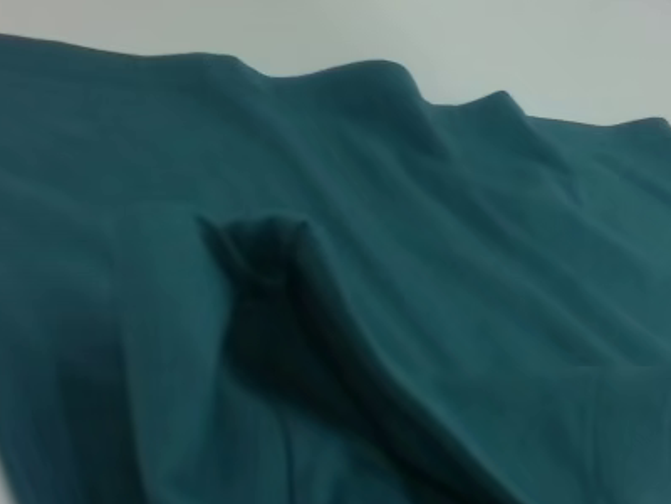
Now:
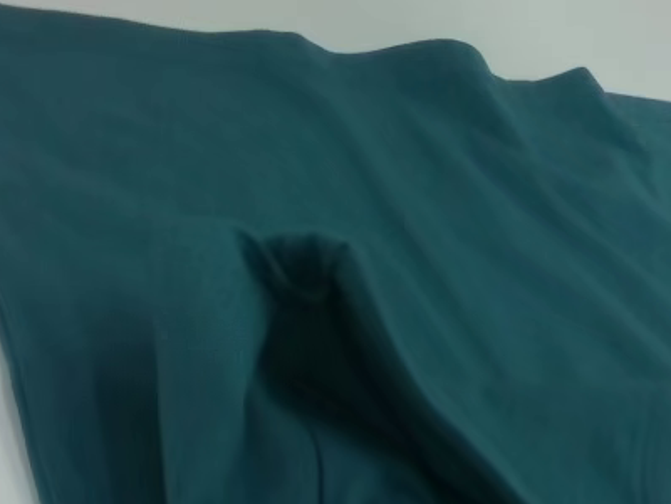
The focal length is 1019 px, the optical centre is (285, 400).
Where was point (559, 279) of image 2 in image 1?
[499, 281]
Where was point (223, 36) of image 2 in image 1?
[161, 59]
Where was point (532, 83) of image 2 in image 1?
[456, 107]
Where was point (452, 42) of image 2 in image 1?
[385, 64]
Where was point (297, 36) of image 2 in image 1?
[234, 59]
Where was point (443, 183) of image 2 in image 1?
[382, 195]
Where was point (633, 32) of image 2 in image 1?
[547, 64]
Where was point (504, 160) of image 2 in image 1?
[438, 173]
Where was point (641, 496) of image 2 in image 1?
[595, 471]
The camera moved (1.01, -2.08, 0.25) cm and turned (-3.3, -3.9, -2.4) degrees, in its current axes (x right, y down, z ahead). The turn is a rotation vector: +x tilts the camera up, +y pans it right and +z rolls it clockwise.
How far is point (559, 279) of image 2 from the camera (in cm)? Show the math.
In image 1: (499, 281)
Lens distortion: small
With the camera's turn undone = (499, 281) rotated by (3.3, 3.9, 2.4) degrees = (581, 229)
Disparity in y = 229 - 279 = -50 px
Pixels from centre = 229 - 400 = -171 px
Depth = (focal length · move down - pixels from centre · move ahead) / disparity = (1019 · (-2.08) - (-171) · 0.25) / (-50) = (-2119.52 - (-42.75)) / (-50) = -2076.77 / (-50) = 41.5 cm
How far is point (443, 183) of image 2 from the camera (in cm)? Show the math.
In image 1: (382, 195)
Lens distortion: small
With the camera's turn undone = (382, 195) rotated by (3.3, 3.9, 2.4) degrees = (464, 137)
Disparity in y = 137 - 183 = -46 px
Pixels from centre = 137 - 400 = -263 px
Depth = (focal length · move down - pixels from centre · move ahead) / disparity = (1019 · (-2.08) - (-263) · 0.25) / (-46) = (-2119.52 - (-65.75)) / (-46) = -2053.77 / (-46) = 44.6 cm
